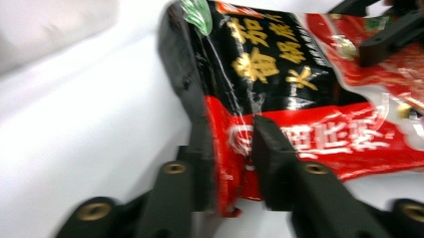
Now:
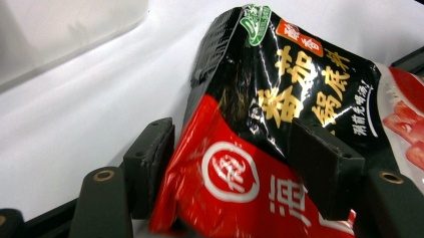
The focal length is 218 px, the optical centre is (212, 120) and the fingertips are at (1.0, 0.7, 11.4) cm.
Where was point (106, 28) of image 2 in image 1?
[79, 28]
